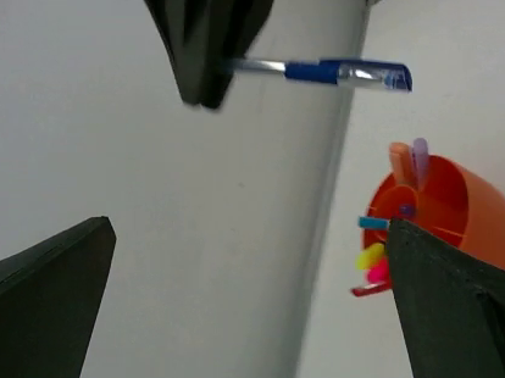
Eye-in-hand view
- Distance, please: fingertips to the blue pen located at x=353, y=73. Reply in plain English.
- Right now, the blue pen located at x=353, y=73 is 10.4 centimeters from the gripper tips.
